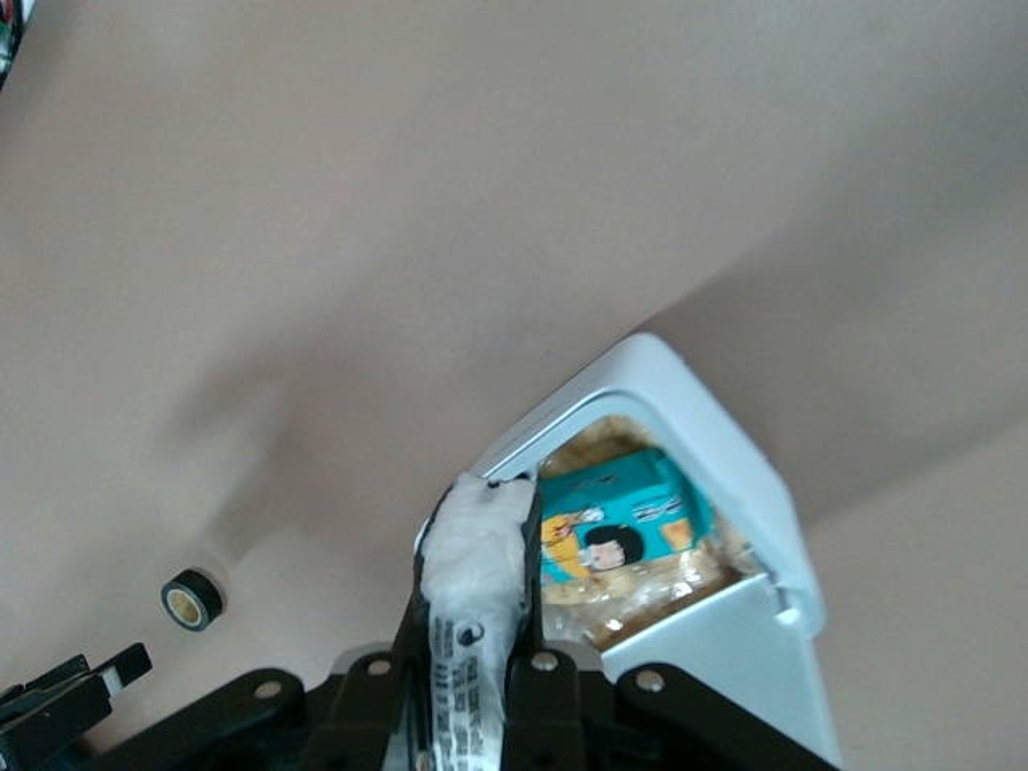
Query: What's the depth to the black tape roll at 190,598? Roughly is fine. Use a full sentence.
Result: From the viewpoint of this photo, the black tape roll at 190,598 is 55 centimeters away.
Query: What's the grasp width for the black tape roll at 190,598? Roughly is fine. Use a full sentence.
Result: A gripper closing on the black tape roll at 190,598 needs an opening of about 5 centimeters.
